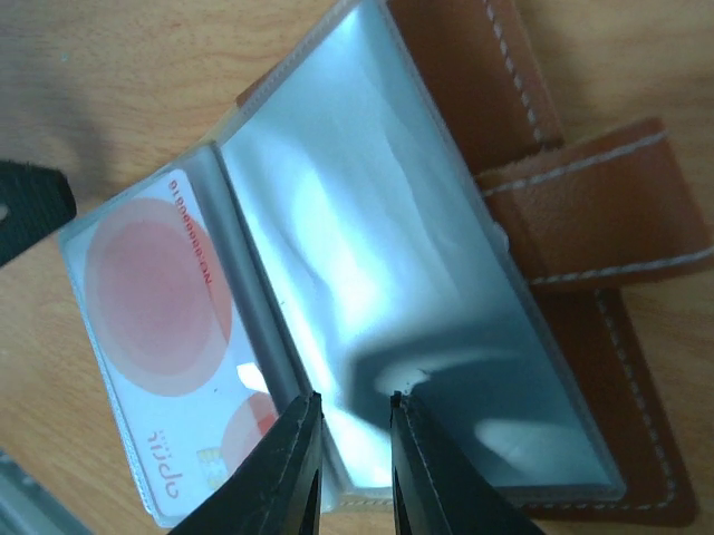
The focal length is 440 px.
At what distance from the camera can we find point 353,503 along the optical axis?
10.8 cm

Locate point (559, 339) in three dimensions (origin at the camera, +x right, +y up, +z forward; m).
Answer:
(0.034, -0.012, 0.072)

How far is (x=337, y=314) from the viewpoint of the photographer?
93mm

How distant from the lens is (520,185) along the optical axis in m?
0.066

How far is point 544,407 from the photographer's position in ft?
0.240

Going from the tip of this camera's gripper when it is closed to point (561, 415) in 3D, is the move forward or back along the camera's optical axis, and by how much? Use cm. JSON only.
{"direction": "back", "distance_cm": 2.3}

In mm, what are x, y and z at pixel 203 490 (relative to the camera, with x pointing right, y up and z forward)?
(-41, -61, 118)

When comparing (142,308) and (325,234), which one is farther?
(142,308)

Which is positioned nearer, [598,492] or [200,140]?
[598,492]

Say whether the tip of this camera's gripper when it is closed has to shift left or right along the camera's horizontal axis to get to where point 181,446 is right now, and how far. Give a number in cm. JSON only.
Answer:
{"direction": "left", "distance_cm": 4.8}

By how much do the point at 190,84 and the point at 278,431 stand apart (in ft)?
0.304

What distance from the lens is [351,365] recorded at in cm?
9.3

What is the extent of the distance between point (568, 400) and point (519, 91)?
5.1cm

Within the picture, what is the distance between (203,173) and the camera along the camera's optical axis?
10.4 centimetres

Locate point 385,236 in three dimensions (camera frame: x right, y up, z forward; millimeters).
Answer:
(6, 5, 81)

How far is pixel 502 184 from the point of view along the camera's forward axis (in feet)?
0.221

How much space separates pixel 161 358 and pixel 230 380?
0.085 ft

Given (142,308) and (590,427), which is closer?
(590,427)

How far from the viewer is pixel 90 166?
14.7 cm

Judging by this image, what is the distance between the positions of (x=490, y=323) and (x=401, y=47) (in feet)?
0.156

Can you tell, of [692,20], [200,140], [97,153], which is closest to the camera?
[692,20]

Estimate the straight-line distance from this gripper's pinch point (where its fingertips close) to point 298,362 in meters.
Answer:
0.019

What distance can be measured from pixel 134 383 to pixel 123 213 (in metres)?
0.050

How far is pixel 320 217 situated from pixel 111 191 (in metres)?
0.093

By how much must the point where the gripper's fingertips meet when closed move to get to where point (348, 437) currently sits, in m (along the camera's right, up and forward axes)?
(-0.002, -0.005, 0.003)

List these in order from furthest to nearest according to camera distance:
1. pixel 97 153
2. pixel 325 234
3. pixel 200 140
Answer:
pixel 97 153
pixel 200 140
pixel 325 234

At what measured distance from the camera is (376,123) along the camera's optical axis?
75mm
